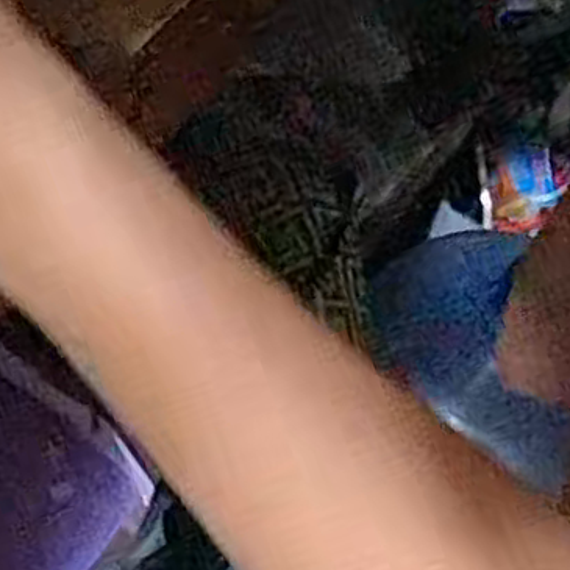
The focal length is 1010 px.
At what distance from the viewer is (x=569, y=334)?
544mm

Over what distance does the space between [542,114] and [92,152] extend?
41.31 inches

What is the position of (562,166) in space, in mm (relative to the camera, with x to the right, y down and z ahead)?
(321, -137, 1210)

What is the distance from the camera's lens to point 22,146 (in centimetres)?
20.7

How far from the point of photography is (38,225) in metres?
0.211

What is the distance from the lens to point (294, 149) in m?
0.927

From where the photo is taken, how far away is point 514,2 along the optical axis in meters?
0.898

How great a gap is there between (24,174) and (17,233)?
13 millimetres

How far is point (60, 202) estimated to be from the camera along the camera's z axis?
8.30 inches

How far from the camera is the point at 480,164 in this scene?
1201mm

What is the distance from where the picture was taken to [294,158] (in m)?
0.932

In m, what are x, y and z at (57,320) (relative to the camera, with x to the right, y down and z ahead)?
(-0.050, 0.008, 0.217)

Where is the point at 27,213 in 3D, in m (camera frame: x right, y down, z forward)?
(-0.054, -0.015, 0.209)

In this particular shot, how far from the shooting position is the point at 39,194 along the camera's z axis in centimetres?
21.0
